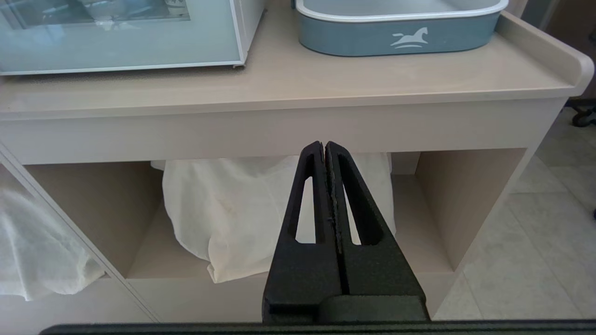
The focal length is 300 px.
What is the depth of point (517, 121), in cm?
43.0
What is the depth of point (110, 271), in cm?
72.7
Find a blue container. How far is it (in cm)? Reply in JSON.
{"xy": [348, 27], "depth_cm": 45.5}
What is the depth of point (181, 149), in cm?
46.3
